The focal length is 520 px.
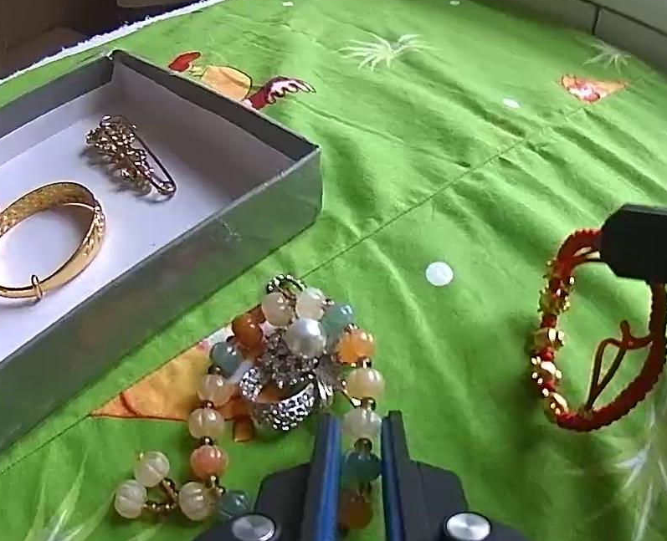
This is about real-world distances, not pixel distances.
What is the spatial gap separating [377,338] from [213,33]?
0.968 feet

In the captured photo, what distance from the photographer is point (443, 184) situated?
212 millimetres

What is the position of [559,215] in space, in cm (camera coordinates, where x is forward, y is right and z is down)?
(20.1, 9.4, -2.4)

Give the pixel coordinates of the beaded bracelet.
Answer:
(280, 373)

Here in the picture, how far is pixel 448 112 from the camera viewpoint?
252 mm

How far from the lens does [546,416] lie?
0.138 m

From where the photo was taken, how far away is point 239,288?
173 mm

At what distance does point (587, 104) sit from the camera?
274mm

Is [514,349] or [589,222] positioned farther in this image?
[589,222]

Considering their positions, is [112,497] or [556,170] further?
[556,170]

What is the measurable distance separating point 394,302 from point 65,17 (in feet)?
3.415

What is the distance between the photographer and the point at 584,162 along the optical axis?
22.7cm

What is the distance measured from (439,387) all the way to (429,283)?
0.041 meters

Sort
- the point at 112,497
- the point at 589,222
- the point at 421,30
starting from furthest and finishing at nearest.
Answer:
the point at 421,30 > the point at 589,222 > the point at 112,497

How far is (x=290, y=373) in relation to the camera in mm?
138

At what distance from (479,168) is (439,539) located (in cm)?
17.9

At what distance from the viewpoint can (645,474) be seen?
12.3 centimetres

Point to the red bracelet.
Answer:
(598,331)

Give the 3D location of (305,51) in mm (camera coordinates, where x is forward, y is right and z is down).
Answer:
(313, -20, -142)
